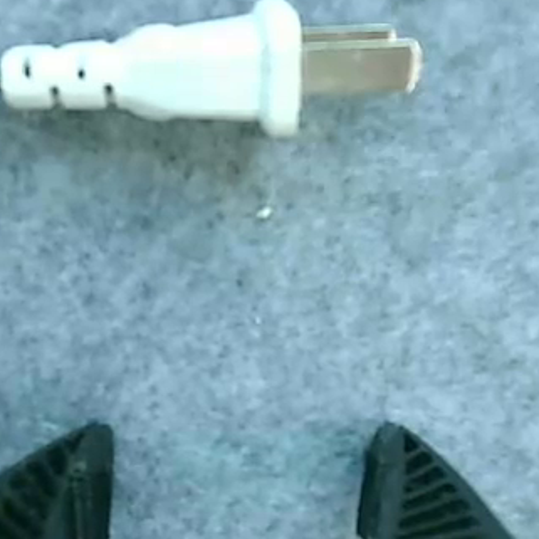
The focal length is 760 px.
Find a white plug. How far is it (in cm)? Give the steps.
Pixel: (249, 66)
Edges: (68, 44), (415, 81)
Span in pixels = √((415 - 68)² + (81 - 44)²) = 349 px
Physical span ≈ 5.1 cm
Depth = focal length · physical span / span in pixels = 760 · 5.1 / 349 = 11.1 cm
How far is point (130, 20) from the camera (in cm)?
12.1
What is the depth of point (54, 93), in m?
0.113
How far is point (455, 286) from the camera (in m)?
0.130
